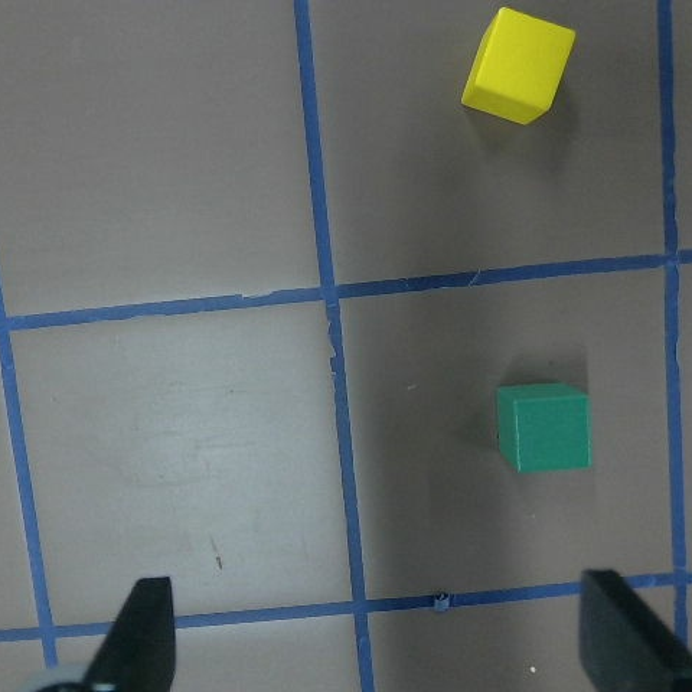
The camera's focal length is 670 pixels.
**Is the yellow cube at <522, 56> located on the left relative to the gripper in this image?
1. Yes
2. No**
2

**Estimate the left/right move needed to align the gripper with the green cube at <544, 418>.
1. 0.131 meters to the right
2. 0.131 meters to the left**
1

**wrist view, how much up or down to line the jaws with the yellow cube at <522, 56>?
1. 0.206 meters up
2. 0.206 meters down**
1

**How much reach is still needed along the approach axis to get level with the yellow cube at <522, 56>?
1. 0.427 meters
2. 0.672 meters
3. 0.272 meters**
3

